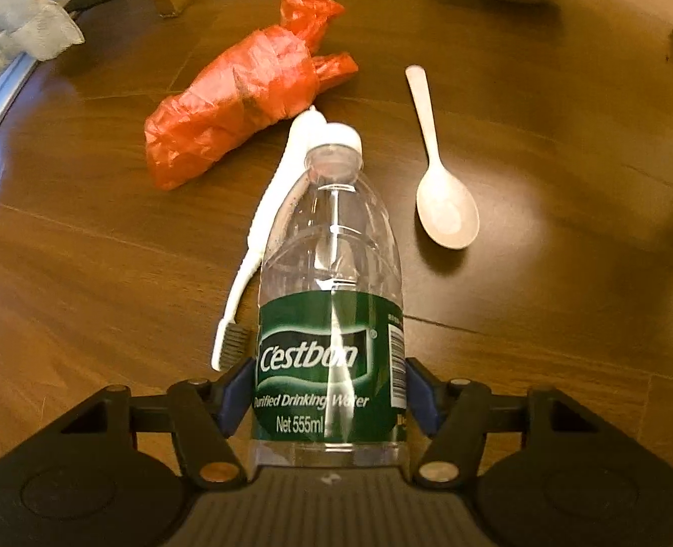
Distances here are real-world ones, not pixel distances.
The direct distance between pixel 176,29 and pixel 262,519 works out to 45.0 centimetres.
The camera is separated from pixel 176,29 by 33.0 centimetres.
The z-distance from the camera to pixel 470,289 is 19.9 centimetres.
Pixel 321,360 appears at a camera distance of 11.5 centimetres.
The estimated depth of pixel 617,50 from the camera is 23.6 centimetres.
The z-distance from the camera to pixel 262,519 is 4.9 centimetres.
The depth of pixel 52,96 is 35.1 centimetres.
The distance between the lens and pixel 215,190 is 24.7 centimetres.
